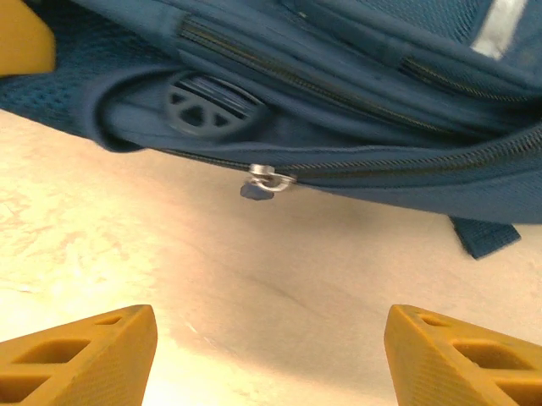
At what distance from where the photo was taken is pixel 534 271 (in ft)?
0.497

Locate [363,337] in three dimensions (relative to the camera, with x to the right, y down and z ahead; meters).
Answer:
(0.041, 0.059, 0.144)

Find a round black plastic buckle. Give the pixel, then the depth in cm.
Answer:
[207, 103], 10.9 cm

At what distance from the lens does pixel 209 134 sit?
10.7 centimetres

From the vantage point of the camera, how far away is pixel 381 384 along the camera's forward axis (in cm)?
14.0

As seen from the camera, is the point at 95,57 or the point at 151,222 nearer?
the point at 95,57

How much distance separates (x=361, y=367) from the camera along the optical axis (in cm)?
14.1

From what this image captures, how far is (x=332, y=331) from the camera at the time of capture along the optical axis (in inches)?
5.68

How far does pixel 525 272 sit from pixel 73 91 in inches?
7.83

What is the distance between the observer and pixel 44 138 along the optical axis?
16.4cm

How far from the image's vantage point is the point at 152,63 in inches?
4.47

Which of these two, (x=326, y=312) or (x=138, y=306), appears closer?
(x=138, y=306)

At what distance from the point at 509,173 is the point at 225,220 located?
109 millimetres

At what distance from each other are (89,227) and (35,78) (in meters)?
0.070

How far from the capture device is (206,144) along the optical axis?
10.8cm

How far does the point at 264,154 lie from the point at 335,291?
0.077m

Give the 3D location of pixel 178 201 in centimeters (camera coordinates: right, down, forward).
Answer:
(-4.3, 0.0, 15.7)
